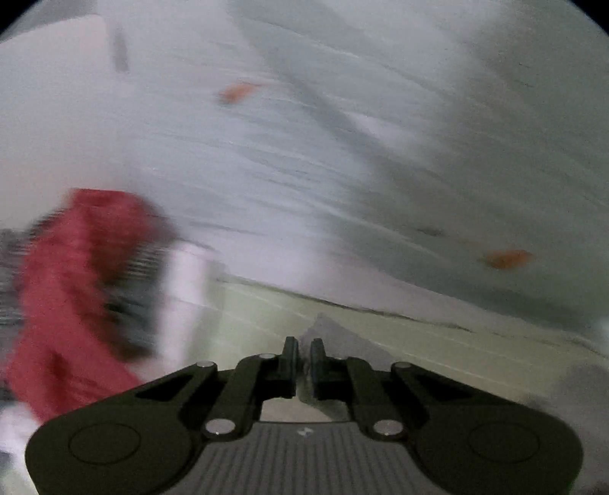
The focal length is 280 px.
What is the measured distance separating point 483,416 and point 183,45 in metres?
0.598

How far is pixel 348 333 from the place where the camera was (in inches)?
13.82

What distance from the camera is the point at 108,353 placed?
25.0 cm

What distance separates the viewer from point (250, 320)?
37.1 cm

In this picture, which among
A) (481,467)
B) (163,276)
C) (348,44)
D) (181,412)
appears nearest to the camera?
(481,467)

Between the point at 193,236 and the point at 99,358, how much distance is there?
0.264m

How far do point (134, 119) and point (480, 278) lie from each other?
0.731 m

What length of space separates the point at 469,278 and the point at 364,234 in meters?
0.184

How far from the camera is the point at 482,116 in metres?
0.255

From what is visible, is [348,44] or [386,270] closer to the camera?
[348,44]

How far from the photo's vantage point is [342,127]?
353 mm

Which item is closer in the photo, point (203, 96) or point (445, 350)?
point (445, 350)

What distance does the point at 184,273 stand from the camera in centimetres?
37.9

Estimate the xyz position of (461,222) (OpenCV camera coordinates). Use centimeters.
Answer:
(21.9, -6.2, 34.9)

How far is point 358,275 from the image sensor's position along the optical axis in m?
0.430

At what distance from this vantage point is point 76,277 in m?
0.248

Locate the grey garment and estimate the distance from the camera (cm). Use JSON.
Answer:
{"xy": [335, 339], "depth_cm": 34.4}

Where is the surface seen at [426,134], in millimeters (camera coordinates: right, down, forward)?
(154, -168, 305)
